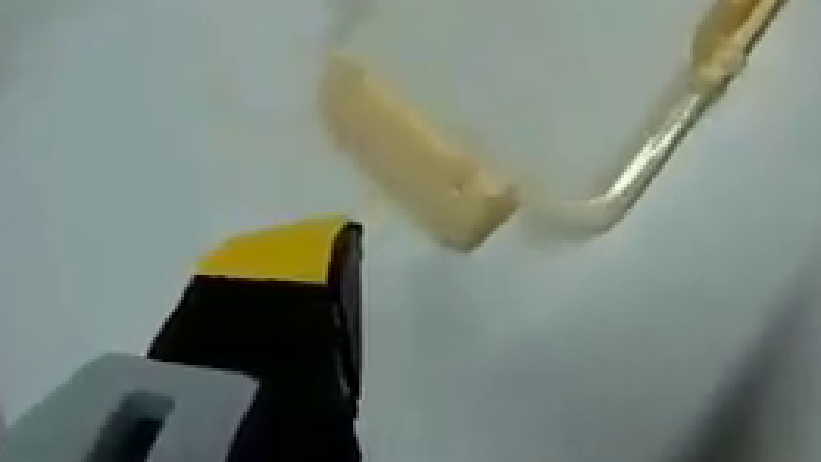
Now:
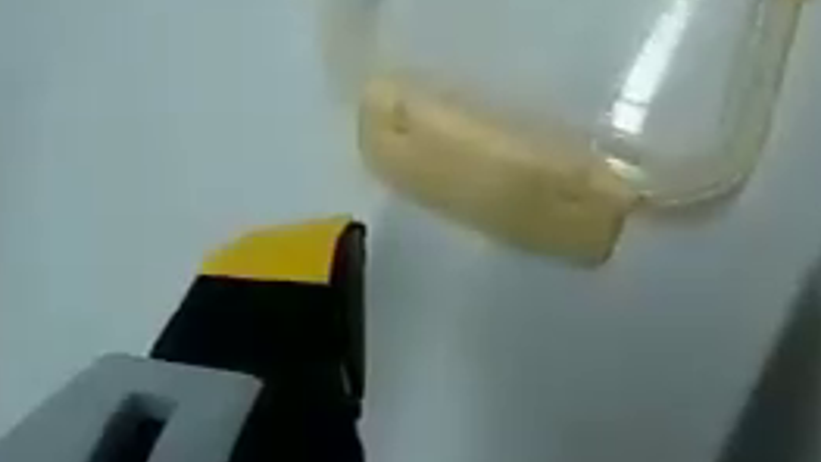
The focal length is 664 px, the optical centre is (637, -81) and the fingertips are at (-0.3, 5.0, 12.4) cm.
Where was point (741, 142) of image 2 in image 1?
[622, 189]
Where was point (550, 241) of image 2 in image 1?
[439, 216]
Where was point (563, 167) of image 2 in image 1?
[470, 161]
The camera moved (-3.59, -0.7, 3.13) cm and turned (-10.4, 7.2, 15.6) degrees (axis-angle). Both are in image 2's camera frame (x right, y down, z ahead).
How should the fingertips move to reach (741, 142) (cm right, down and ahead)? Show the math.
Same point in image 1: (622, 189)
Lens distortion: small
Corrected for the turn = (622, 189) rotated by (10.4, -7.2, -15.6) degrees = (596, 64)
Shift in x = 596 - 741 = -145 px
Pixels from centre = 596 - 637 = -41 px
Depth = (focal length × move right - pixels from centre × move ahead) / shift = (664 × (-3.59) - (-41) × 3.13) / (-145) = (-2383.76 - (-128.33)) / (-145) = -2255.43 / (-145) = 15.6 cm
Right of the camera ≈ 2.6 cm
Down from the camera ≈ 5.5 cm
Offset = (right, down, depth) - fingertips = (2.6, 5.5, 15.6) - (-0.3, 5.0, 12.4) = (2.9, 0.5, 3.2) cm
Between the fingers? no
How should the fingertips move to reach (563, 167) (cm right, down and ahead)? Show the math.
Same point in image 1: (470, 161)
Lens distortion: large, but it has little effect on this depth
Corrected for the turn = (470, 161) rotated by (10.4, -7.2, -15.6) degrees = (445, 84)
Shift in x = 445 - 563 = -118 px
Pixels from centre = 445 - 637 = -192 px
Depth = (focal length × move right - pixels from centre × move ahead) / shift = (664 × (-3.59) - (-192) × 3.13) / (-118) = (-2383.76 - (-600.96)) / (-118) = -1782.8 / (-118) = 15.1 cm
Right of the camera ≈ -1.8 cm
Down from the camera ≈ 5.9 cm
Offset = (right, down, depth) - fingertips = (-1.8, 5.9, 15.1) - (-0.3, 5.0, 12.4) = (-1.5, 0.9, 2.7) cm
Between the fingers? no
